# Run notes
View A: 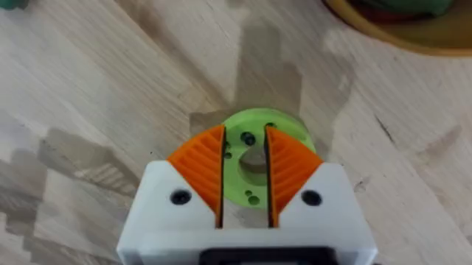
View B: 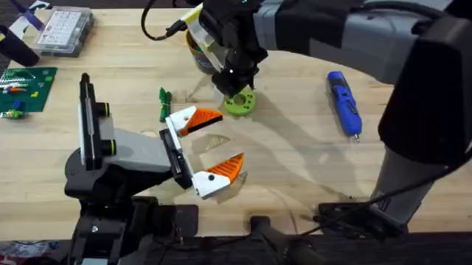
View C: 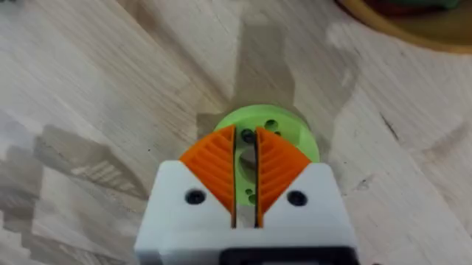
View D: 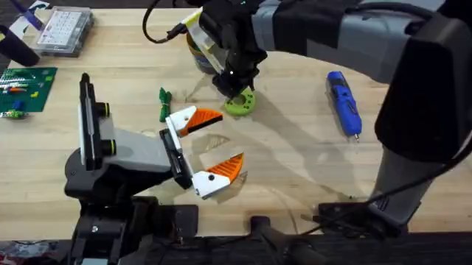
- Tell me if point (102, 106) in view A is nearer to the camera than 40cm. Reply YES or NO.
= YES
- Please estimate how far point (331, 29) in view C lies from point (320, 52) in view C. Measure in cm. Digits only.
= 1.7
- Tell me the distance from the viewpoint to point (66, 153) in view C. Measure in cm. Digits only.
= 23.6
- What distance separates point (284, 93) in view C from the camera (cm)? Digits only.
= 20.3
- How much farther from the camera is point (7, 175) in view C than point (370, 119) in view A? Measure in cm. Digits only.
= 3.6
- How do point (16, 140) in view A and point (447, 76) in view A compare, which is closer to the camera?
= point (447, 76) in view A
